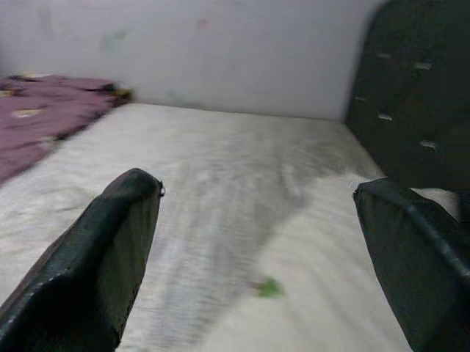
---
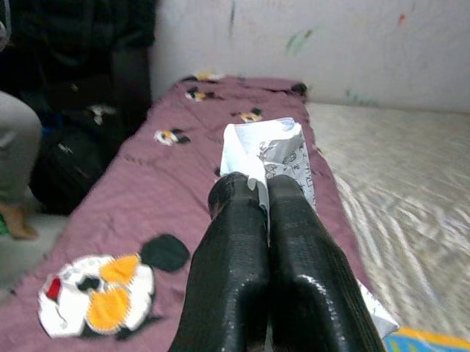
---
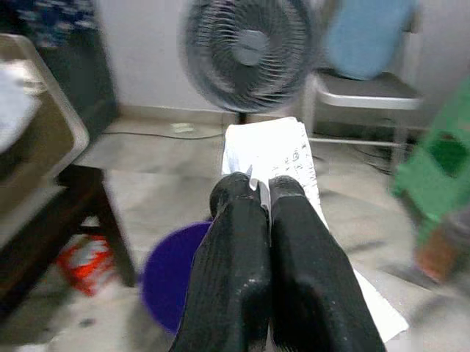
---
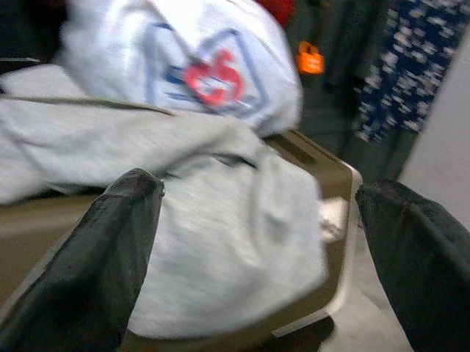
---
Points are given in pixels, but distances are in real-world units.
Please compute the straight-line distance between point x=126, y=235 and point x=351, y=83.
969 millimeters

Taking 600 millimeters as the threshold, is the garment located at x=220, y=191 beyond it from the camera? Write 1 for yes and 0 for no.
0

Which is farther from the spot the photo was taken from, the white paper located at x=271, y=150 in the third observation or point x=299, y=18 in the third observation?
Point x=299, y=18 in the third observation

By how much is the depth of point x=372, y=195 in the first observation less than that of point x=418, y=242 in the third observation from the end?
544 millimeters

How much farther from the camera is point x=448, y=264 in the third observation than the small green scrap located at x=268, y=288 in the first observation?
472 millimeters

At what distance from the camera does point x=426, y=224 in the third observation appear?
978 millimeters

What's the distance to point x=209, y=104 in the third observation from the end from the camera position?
1188 millimeters

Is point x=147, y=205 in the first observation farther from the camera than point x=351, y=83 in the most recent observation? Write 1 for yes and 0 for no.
0

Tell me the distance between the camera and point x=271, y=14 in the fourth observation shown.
461 millimeters

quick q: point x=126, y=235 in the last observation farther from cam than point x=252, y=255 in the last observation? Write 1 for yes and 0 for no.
0

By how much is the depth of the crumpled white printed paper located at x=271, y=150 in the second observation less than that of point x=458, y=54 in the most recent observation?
977 millimeters

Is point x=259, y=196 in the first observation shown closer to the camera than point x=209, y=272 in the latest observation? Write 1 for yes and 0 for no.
0

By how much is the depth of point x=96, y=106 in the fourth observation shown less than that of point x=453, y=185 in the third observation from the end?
559 millimeters

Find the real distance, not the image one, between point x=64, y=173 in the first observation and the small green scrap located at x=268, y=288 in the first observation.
710 millimeters

